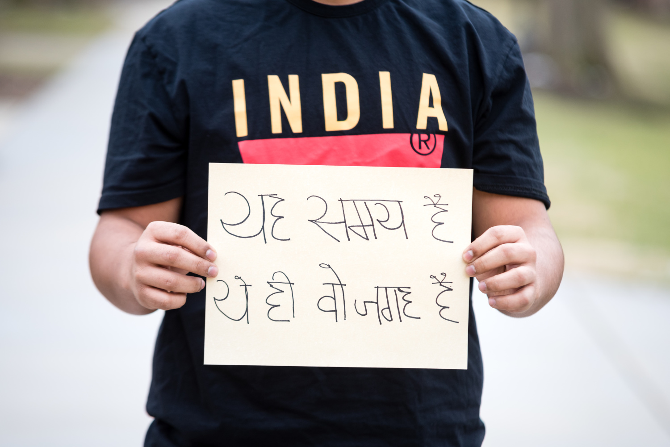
Q: I'm curious how wide the beige paper sign seen at (339, 265) is. Answer in cm. No need to be exact.
A: 26 centimeters
Q: What distance is the beige paper sign seen at (339, 265) from the camera at, in cm? No need to be exact.
A: 103 centimeters
